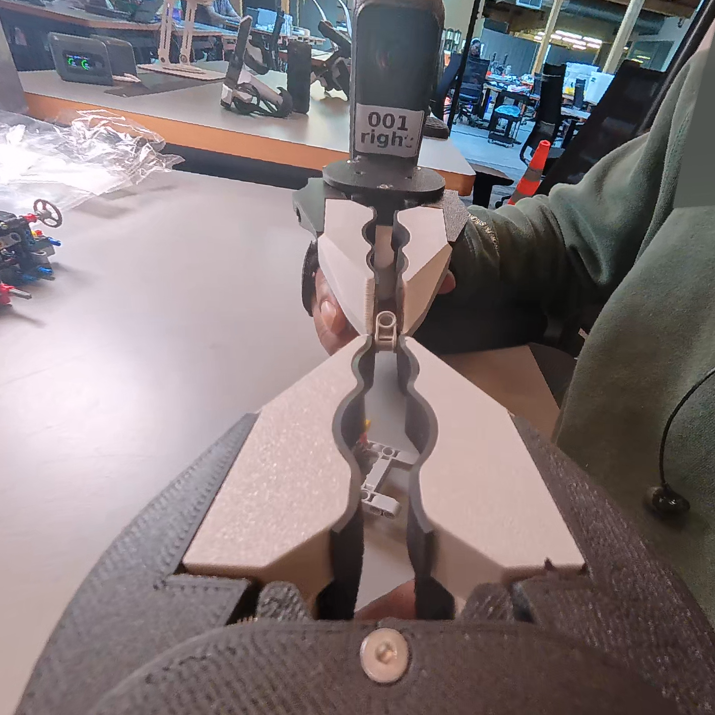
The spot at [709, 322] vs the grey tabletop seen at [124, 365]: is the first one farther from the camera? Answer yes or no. no
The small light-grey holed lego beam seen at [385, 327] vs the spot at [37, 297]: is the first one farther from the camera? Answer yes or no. no
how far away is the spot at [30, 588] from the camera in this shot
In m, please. 0.177 metres
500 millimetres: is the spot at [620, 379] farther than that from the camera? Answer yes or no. no
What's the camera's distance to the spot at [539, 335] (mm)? 394 millimetres
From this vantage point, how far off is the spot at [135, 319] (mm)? 339 millimetres
